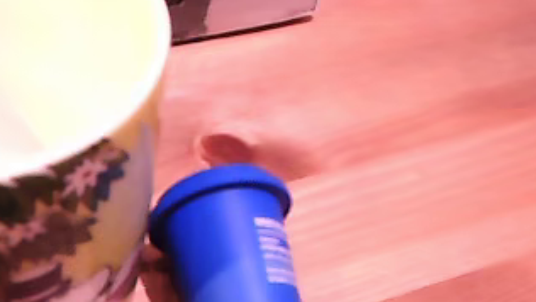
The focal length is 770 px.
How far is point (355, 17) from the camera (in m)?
0.29
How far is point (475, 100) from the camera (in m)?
0.26
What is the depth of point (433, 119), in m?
0.25
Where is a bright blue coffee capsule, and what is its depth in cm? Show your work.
Position in the image: (217, 223)
Edges: (172, 275), (292, 262)
Size in pixels = sqrt((292 - 172)**2 + (275 - 262)**2) = 121 px
True size ~ 2.8 cm
Distance from the camera = focal length * true size / size in pixels = 770 * 2.8 / 121 = 17.8 cm
